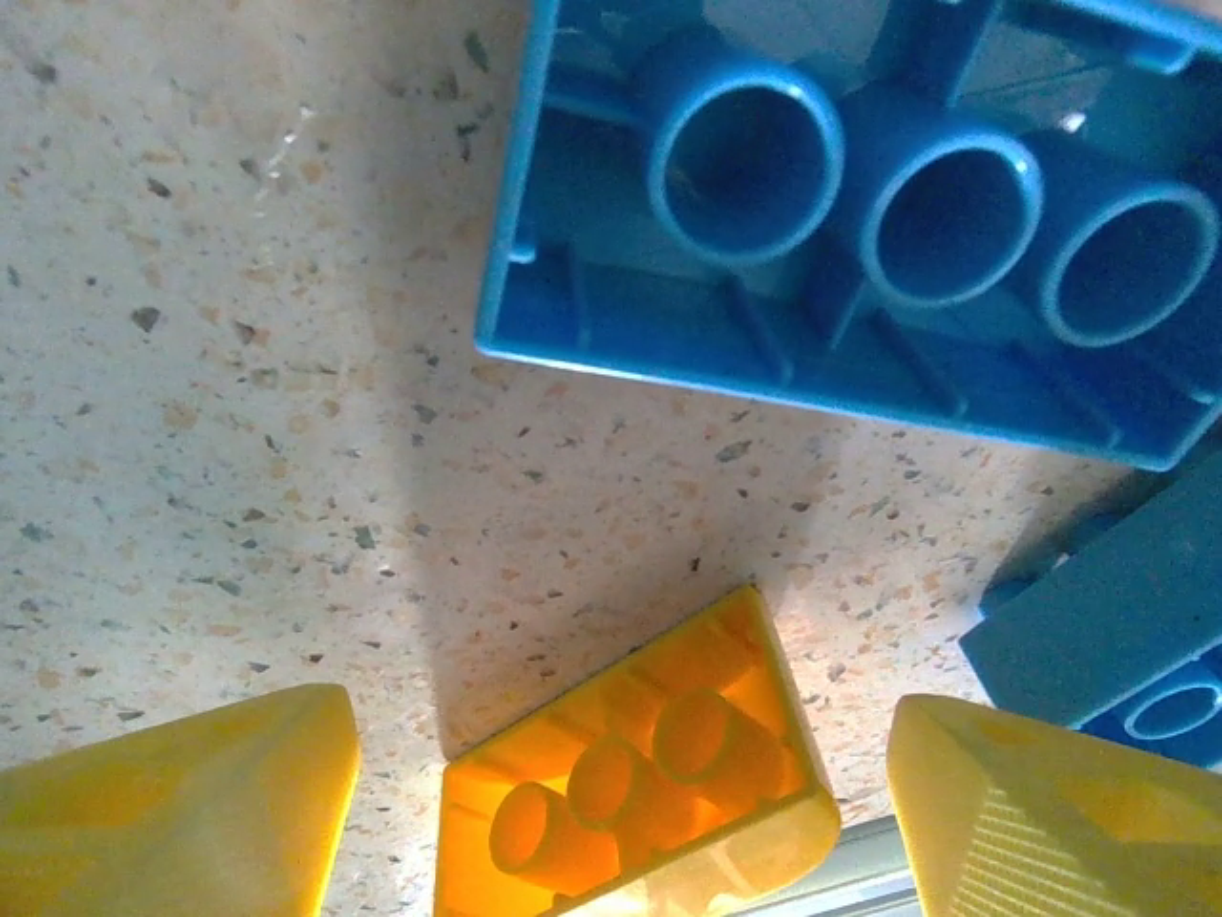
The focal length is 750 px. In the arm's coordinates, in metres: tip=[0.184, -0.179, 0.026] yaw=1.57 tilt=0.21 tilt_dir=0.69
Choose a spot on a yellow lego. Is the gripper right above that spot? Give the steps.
Yellow lego: at (663, 791)
Where the gripper would land: (604, 617)
Offset right in the picture ≈ 0.005 m
Offset up in the picture ≈ -0.008 m
Picture right, in the arm's axes = (cos(yaw), sin(yaw)) = (cos(1.57), sin(1.57)) = (0.001, 1.000)
Picture up, in the arm's axes = (-sin(yaw), cos(yaw)) = (-1.000, 0.001)
Move = offset right * picture right + offset up * picture up = 0.005 * (0.001, 1.000) + (-0.008) * (-1.000, 0.001) = (0.008, 0.005) m
Goal = tip + move = (0.184, -0.179) + (0.008, 0.005) = (0.192, -0.174) m
Length of the move = sqrt(0.008^2 + 0.005^2) = 0.009 m
Lined up (within 0.02 m)? 0.009 < 0.02, so yes
